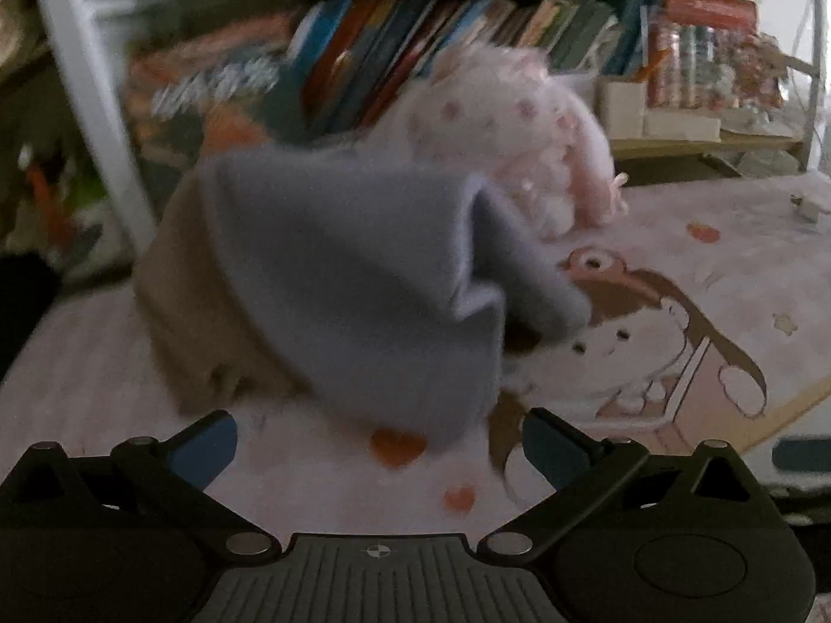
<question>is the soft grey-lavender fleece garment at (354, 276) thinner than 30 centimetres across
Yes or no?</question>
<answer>yes</answer>
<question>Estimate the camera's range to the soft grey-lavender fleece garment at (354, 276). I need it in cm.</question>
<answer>21.8 centimetres or so.</answer>
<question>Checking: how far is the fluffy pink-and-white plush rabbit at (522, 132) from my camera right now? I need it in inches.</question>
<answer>Estimated at 13.0 inches.</answer>
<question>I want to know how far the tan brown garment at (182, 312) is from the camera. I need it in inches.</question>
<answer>Roughly 11.3 inches from the viewpoint.</answer>
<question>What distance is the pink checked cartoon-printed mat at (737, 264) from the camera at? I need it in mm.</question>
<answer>It's about 311 millimetres away.</answer>
